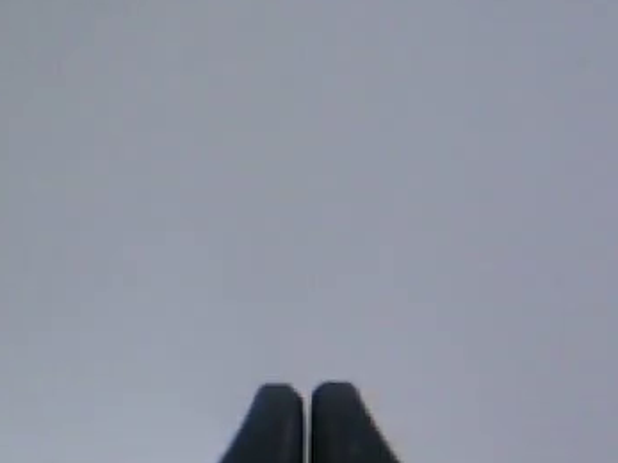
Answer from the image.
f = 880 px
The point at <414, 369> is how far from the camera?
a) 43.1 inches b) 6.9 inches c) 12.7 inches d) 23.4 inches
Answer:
d
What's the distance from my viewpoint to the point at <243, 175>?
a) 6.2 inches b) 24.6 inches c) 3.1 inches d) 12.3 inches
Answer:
b
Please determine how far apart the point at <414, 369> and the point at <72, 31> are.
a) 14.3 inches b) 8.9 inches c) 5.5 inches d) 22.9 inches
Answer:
a
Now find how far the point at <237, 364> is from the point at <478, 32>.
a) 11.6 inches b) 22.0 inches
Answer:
a
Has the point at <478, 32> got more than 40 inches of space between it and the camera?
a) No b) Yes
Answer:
a
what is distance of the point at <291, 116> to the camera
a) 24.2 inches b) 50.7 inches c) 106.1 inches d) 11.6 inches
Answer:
a
